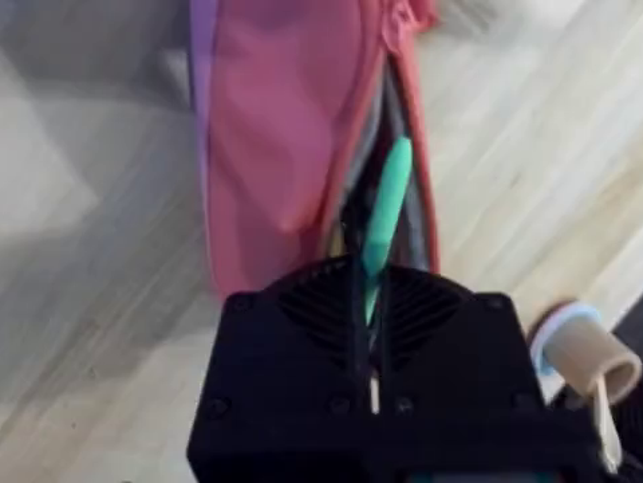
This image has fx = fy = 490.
The distance of the bag at (283, 134) from the pen at (386, 212) is about 5 cm.
The bag at (283, 134) is at a depth of 19 cm.
As the crow flies, the point at (377, 167) to the point at (193, 207) is 11 cm.
